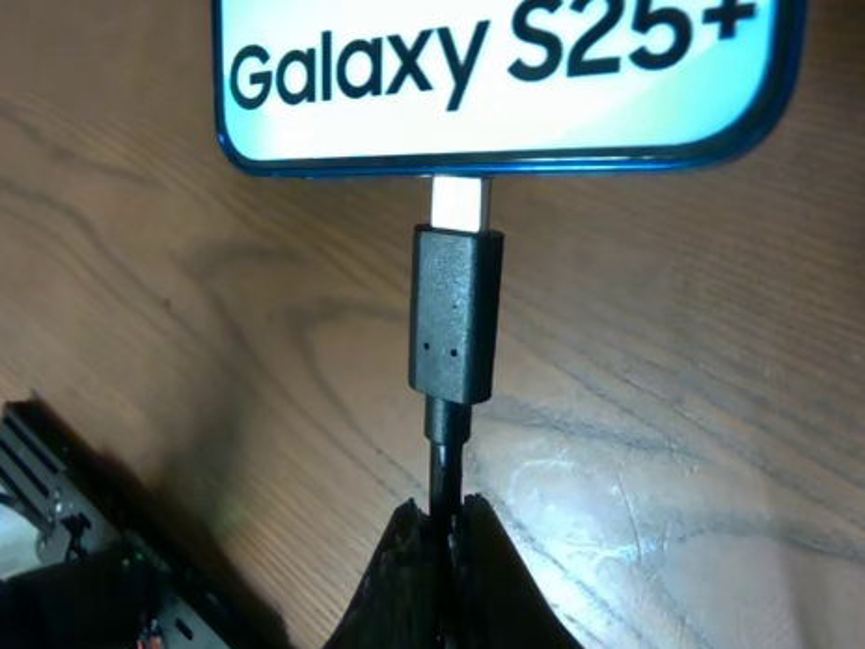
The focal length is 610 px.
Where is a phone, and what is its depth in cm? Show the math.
Location: (371, 86)
Edges: (215, 88), (791, 88)
Span in the image = 791 - 215 = 576 px
Real span ~ 6.7 cm
Depth = focal length * real span / span in the image = 610 * 6.7 / 576 = 7.1 cm
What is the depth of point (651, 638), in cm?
23.7
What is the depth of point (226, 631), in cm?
33.3
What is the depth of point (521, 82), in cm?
6.3
